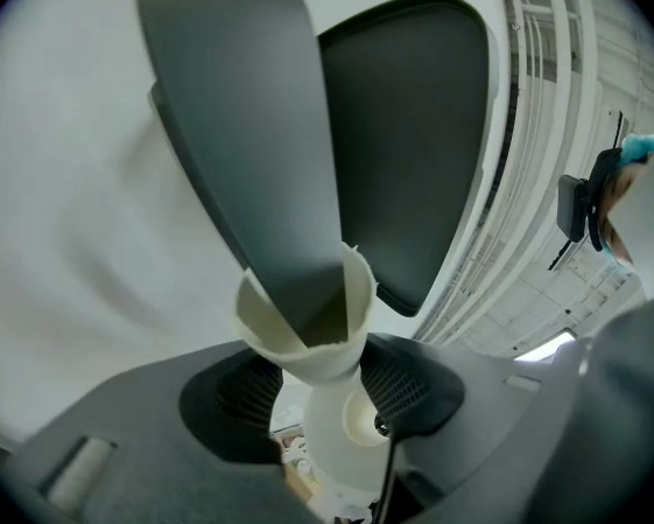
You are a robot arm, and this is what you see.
farther from camera: pixel (451, 300) or pixel (477, 286)?
pixel (451, 300)
farther from camera: pixel (168, 318) or pixel (443, 318)?
pixel (443, 318)
farther from camera: pixel (187, 322) or pixel (437, 307)?
pixel (437, 307)
Tell me the distance from the viewpoint to pixel (437, 319).
about 8.4 ft
Not the pixel distance, the real one: how far is pixel (477, 286) from pixel (187, 322)?
about 8.2 ft
Distance of pixel (437, 307) relative to pixel (168, 318)?
about 9.8 ft
